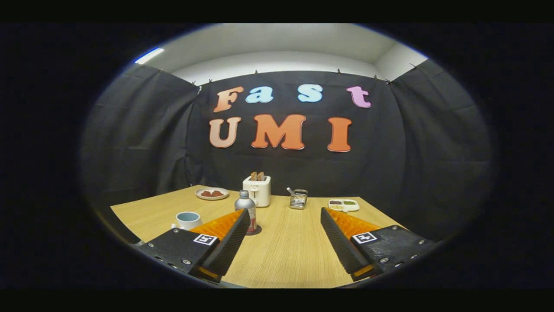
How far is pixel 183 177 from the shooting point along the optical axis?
3.374ft

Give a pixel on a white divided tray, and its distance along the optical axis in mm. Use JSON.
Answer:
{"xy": [343, 205], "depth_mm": 699}

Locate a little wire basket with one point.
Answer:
(298, 199)

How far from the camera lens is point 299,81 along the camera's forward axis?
36.24 inches

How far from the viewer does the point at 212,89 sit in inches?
41.69

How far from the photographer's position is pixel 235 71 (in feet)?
3.609

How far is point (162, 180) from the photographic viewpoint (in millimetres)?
824

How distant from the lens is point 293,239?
16.33 inches

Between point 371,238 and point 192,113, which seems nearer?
point 371,238

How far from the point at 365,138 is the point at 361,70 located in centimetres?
79.1

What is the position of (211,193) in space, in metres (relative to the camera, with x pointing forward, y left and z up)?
(0.846, 0.468, -0.240)

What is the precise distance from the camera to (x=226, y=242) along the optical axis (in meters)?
0.074

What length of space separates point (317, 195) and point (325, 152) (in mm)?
352

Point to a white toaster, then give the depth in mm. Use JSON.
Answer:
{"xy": [256, 191], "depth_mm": 689}

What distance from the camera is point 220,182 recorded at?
108.9 cm

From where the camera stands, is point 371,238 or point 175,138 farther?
point 175,138

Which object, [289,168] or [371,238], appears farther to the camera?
[289,168]

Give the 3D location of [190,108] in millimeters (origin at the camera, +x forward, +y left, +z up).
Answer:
(1046, 862, 581)

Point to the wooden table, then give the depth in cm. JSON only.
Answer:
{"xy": [286, 251], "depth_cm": 34.3}

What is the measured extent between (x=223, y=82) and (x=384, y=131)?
1442 millimetres

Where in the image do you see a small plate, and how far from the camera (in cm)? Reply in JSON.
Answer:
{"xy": [212, 193], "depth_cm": 81.5}

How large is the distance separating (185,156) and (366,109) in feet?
5.069

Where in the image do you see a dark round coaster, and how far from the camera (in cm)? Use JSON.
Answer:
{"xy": [255, 232], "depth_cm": 45.2}
